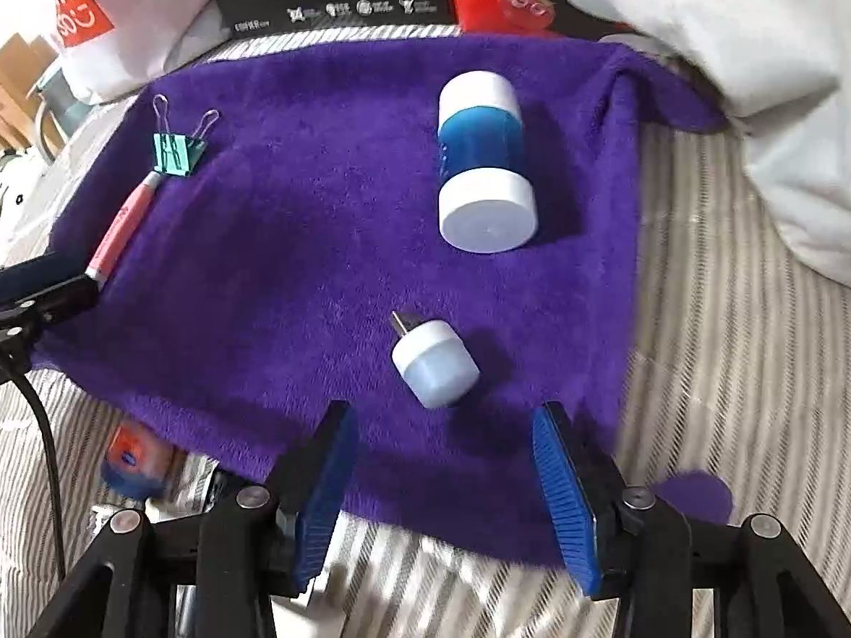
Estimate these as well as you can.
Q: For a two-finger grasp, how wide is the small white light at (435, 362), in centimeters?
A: 2.3
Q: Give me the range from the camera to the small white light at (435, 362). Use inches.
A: 5.5
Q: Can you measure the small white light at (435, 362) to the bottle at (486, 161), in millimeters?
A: 73
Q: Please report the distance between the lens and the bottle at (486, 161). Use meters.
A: 0.155
